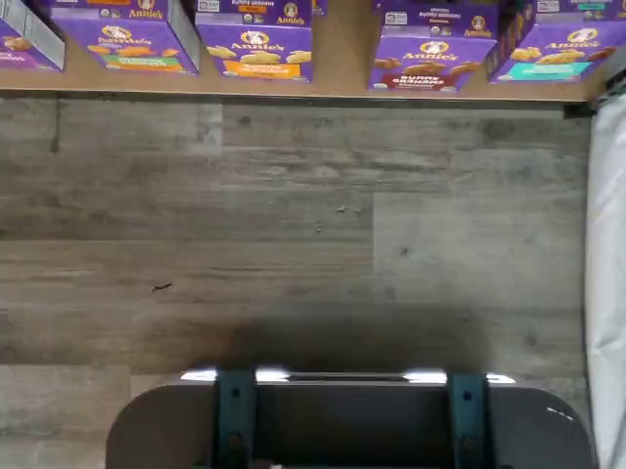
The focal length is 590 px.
From this vantage point, how far off is the spot at pixel (118, 446) in centimetres? A rough figure will do. 58
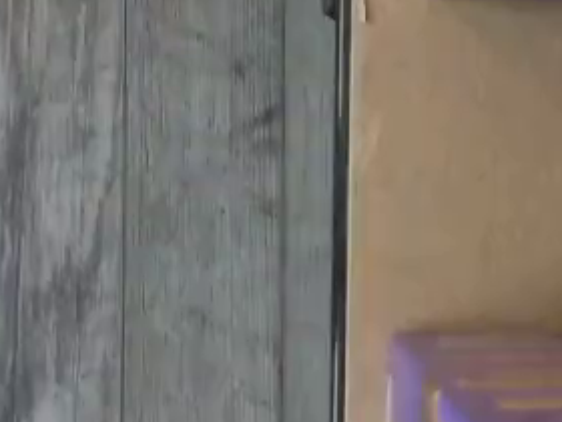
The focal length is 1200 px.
From this vantage point, how far off is the spot at pixel (466, 264) in centimetres? A rough figure will do. 30
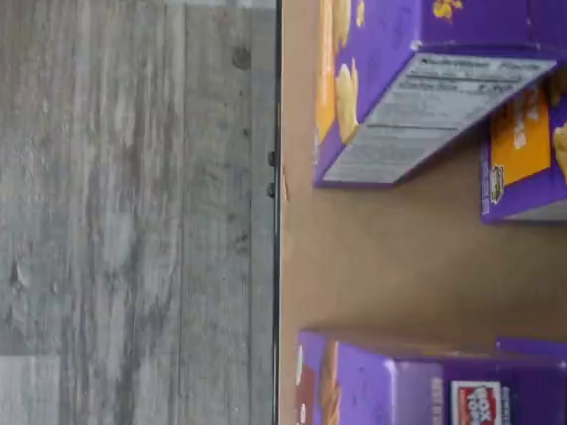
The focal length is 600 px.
From this vantage point, how far off is the spot at pixel (212, 357) in centimetres? A rough figure will do. 41
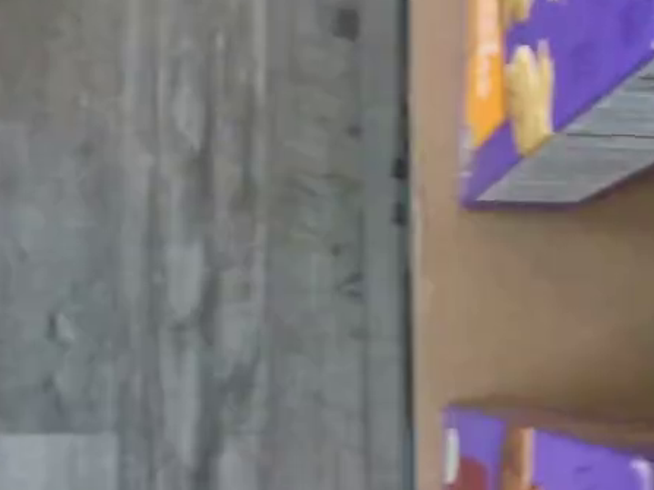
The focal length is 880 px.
From this vantage point, how far off is the spot at pixel (141, 262) in centimetres? A rough figure will do. 44
